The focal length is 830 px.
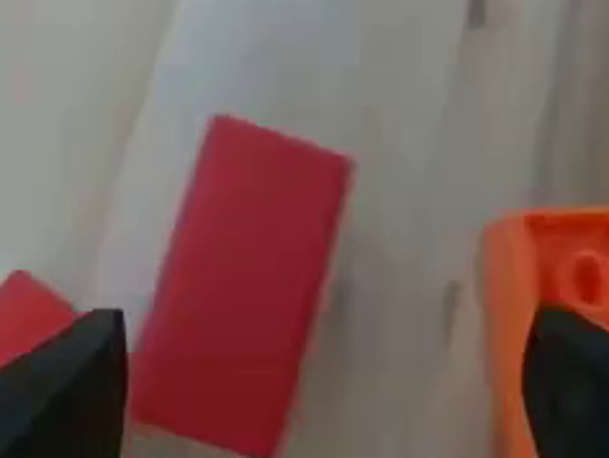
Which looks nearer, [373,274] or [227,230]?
[227,230]

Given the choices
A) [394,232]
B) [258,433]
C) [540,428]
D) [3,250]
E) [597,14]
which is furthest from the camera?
[597,14]

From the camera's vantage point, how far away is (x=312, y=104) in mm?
200

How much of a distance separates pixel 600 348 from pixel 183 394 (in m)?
0.08

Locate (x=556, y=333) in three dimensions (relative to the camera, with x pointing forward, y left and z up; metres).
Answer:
(0.099, -0.029, -0.012)

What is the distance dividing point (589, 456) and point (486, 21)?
14.8 centimetres

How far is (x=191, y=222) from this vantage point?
0.515 ft

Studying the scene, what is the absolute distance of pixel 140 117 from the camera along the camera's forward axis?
7.45 inches

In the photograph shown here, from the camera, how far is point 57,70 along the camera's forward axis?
187 mm

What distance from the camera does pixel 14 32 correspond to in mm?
186

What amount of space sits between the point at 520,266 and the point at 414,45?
0.209ft

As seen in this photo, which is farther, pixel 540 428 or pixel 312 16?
pixel 312 16

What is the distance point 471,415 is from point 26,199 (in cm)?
11.1

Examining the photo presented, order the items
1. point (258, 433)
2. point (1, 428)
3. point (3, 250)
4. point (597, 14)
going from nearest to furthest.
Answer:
point (1, 428)
point (258, 433)
point (3, 250)
point (597, 14)

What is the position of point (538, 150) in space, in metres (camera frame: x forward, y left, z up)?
(0.212, -0.058, 0.020)

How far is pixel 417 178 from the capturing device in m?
0.20

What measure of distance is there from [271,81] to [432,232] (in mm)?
53

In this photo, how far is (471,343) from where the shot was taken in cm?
19.8

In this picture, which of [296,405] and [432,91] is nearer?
[296,405]

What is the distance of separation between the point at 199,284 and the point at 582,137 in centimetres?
11.4

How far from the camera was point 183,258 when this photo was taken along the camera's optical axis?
0.509 feet

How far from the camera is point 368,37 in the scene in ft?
0.68

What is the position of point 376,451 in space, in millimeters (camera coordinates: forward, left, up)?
(187, -16, -49)
